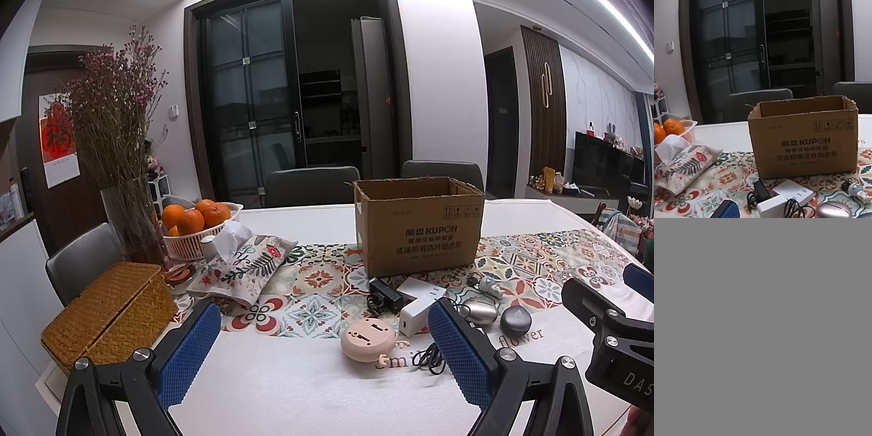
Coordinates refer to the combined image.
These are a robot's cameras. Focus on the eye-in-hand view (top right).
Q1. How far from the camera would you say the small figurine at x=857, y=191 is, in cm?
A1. Roughly 32.6 cm

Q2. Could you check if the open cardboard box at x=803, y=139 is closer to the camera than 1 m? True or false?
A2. True

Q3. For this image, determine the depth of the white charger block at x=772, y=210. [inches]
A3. Roughly 12.2 in

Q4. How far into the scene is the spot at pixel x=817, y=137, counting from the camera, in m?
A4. Roughly 0.404 m

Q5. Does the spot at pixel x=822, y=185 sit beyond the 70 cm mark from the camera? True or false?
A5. False

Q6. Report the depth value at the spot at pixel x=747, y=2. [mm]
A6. Roughly 1695 mm

